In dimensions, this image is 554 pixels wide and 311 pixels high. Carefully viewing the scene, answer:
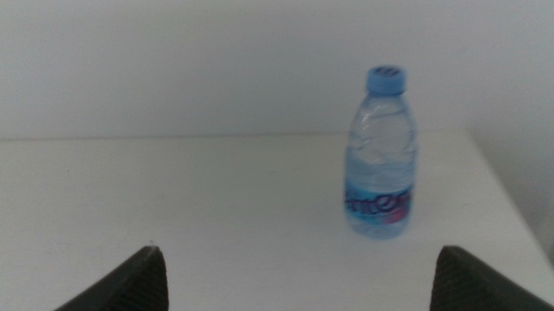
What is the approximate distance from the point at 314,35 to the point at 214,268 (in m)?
0.300

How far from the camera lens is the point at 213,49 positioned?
0.553m

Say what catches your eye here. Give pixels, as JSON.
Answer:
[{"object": "water bottle", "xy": [381, 154]}]

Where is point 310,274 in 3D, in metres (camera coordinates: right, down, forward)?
(0.030, 0.107, 0.393)

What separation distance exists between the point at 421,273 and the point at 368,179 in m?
0.095

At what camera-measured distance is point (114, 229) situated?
45.8cm

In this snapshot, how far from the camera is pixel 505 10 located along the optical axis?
506 mm

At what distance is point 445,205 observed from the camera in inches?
18.19

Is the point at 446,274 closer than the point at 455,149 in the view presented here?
Yes

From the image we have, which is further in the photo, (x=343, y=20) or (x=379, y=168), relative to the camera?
(x=343, y=20)

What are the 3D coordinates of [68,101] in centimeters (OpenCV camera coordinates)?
(-28.7, -7.5, 60.9)

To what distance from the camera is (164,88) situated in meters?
0.588

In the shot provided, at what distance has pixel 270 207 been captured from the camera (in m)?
0.477

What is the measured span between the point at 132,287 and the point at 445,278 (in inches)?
2.93

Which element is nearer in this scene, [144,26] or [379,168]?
[379,168]

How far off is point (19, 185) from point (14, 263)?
0.438ft

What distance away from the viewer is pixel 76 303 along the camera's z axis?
0.086m

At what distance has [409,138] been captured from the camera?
0.370 metres
